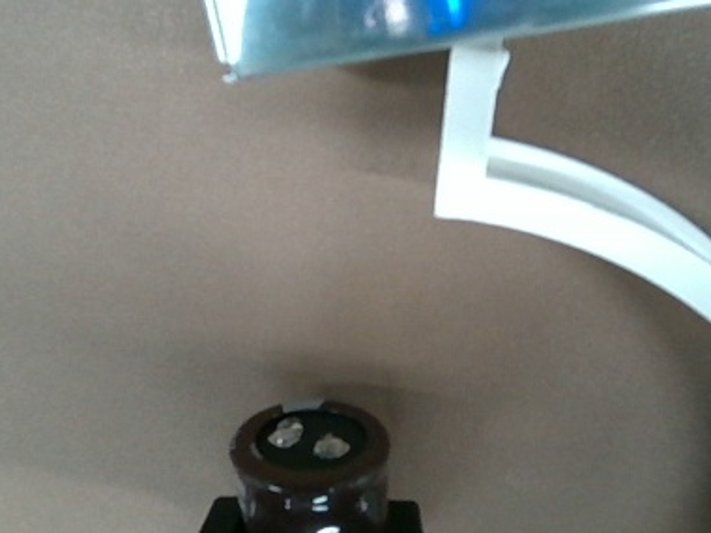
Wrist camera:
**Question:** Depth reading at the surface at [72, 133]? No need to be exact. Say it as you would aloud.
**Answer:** Fifteen centimetres.

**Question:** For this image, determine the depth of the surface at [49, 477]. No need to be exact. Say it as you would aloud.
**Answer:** Eighteen centimetres.

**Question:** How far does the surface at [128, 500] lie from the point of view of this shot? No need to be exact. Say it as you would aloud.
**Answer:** Eighteen centimetres.

